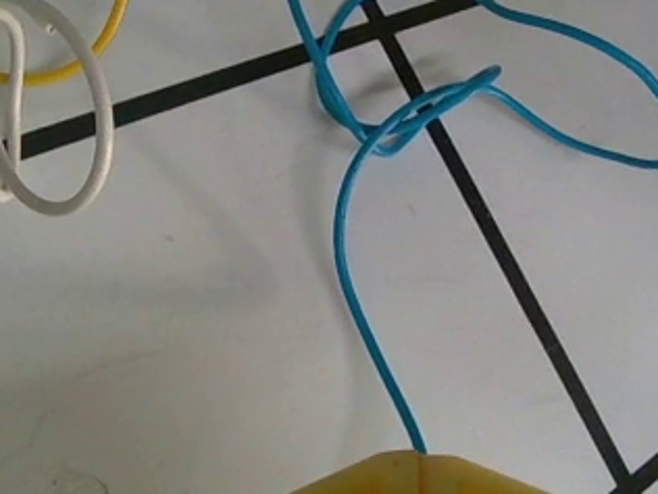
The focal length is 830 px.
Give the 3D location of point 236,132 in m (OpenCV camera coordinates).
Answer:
(-0.016, -0.020, 0.144)

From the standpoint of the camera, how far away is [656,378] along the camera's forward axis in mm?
162

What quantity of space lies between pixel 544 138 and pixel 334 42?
48 mm

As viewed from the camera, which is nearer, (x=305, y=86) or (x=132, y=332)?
(x=132, y=332)

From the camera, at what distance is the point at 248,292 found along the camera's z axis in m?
0.138

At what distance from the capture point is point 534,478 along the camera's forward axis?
147mm

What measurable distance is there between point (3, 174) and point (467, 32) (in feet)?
0.307

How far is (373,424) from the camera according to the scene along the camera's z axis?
13.9 centimetres

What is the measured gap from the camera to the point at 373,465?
0.088 metres

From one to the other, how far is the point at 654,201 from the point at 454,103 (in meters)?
0.051

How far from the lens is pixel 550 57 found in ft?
0.569

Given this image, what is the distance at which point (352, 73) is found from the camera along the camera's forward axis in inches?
6.10

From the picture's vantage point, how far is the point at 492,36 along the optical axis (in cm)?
16.9

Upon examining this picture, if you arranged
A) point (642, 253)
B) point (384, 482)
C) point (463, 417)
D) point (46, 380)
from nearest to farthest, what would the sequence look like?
point (384, 482) < point (46, 380) < point (463, 417) < point (642, 253)

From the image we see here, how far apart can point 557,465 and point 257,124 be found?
0.082 m

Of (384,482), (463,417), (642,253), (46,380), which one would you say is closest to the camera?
(384,482)

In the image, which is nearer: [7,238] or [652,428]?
[7,238]

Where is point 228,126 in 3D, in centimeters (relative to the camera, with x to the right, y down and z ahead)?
(-1.7, -2.1, 14.4)

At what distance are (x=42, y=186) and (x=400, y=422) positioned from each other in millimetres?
69

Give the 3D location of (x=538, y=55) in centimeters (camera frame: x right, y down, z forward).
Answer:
(4.5, -4.1, 17.3)

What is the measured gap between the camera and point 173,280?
134mm

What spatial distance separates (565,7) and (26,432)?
0.137 metres

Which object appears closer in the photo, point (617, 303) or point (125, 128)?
point (125, 128)
